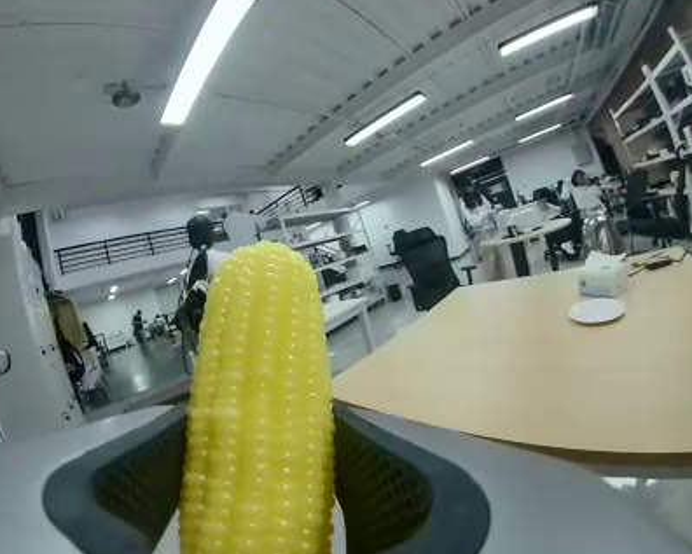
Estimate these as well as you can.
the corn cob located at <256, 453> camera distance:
0.07 m
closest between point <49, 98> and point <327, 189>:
point <49, 98>
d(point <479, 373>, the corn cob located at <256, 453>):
0.63 m
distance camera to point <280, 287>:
0.09 m
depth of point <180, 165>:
2.84 m
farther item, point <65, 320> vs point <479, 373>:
point <65, 320>
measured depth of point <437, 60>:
2.41 m
